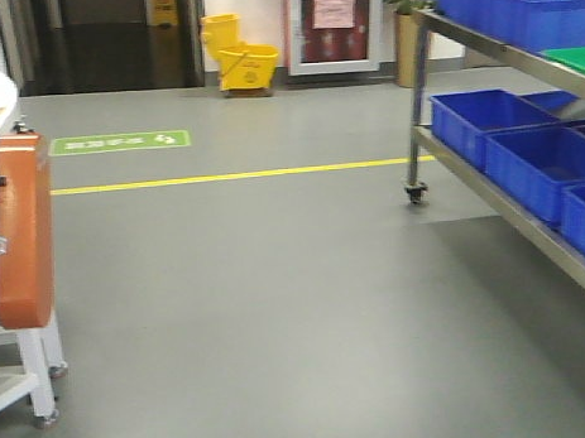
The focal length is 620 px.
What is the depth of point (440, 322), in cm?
205.0
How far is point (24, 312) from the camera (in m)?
1.380
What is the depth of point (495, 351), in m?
2.045
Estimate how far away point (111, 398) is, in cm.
180.4
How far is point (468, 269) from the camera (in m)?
2.443
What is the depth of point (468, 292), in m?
2.249
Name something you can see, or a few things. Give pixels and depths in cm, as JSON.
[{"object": "blue bin on cart top", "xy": [536, 9], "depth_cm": 195.3}, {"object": "orange motor cover", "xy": [24, 274], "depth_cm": 138.2}, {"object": "blue bin lower cart", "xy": [546, 160], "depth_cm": 228.0}]
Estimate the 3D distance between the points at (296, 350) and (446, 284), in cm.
62.4
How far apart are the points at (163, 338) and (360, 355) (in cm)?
65.1
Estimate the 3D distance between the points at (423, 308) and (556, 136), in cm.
79.7
